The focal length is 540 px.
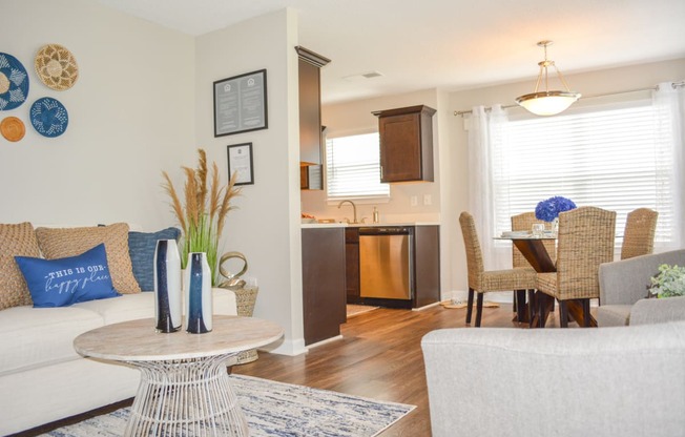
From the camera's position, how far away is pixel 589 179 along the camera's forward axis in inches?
222

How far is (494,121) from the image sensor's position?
6086mm

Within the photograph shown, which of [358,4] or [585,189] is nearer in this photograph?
[358,4]

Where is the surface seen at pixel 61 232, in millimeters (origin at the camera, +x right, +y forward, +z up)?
(-1593, 3080, -80)

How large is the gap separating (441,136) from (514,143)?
2.71ft

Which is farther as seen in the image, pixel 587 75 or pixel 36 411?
pixel 587 75

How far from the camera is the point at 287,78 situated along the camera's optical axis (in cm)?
391

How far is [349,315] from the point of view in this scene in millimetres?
5387

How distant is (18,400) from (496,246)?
4925 mm

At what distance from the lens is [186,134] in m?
4.41

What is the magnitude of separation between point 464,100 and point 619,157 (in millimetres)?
1806

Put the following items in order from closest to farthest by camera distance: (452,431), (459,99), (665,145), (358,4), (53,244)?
(452,431)
(53,244)
(358,4)
(665,145)
(459,99)

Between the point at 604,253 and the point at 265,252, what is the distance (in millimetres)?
2332

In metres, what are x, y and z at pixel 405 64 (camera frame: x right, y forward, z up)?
(0.62, 5.37, 1.52)

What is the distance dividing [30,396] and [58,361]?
178mm

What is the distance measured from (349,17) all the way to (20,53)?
2231mm

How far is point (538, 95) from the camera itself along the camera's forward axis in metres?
4.57

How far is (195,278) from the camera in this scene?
198 centimetres

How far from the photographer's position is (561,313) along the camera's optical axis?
3676 millimetres

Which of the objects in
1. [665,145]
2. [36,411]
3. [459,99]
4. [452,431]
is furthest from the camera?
[459,99]

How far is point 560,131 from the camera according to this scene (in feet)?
19.0

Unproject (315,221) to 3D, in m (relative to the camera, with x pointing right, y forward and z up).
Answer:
(-0.33, 6.61, -0.03)

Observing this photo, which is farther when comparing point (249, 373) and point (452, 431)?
point (249, 373)
